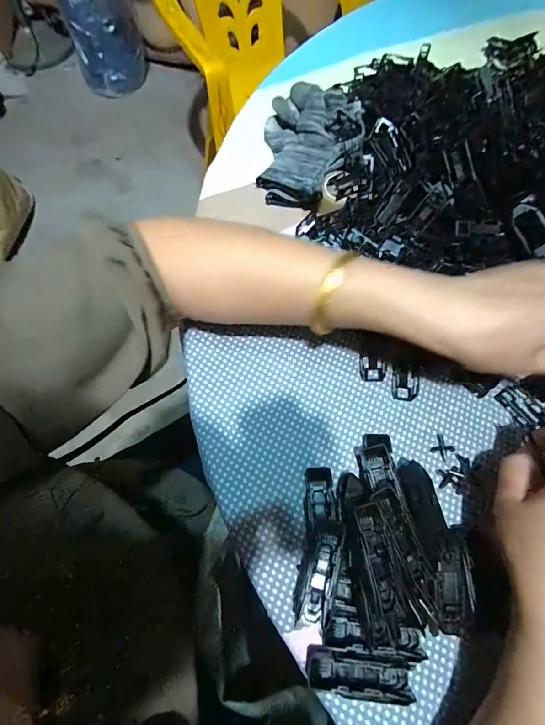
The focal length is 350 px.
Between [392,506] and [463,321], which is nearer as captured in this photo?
[463,321]

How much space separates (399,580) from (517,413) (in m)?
0.17

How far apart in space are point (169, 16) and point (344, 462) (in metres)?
1.21

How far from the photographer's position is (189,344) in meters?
0.32

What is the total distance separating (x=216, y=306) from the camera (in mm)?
263

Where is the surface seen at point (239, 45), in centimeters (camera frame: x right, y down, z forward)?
(-10.7, -102.3, 127.7)

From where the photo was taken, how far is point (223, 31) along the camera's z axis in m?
1.23

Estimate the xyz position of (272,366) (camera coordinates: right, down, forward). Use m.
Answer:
(0.000, 0.007, 0.305)

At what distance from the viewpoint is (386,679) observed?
0.675 ft

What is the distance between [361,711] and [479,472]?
182 mm

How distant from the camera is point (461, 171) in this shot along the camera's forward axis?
33.3 cm

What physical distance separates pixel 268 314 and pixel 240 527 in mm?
157

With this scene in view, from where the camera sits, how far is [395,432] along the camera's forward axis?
281 millimetres

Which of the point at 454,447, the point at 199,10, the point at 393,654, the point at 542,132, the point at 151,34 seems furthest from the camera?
the point at 151,34

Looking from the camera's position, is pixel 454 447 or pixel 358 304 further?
pixel 454 447

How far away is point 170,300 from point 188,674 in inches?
11.67

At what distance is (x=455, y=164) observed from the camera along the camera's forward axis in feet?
1.10

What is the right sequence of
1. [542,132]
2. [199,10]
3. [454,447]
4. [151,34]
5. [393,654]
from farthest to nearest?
[151,34]
[199,10]
[542,132]
[454,447]
[393,654]

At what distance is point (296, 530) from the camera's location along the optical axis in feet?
0.82

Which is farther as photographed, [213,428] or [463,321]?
[213,428]

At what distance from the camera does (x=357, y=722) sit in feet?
0.66

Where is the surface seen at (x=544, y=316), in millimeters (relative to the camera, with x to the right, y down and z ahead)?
(153, -24, 201)

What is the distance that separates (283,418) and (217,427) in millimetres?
54
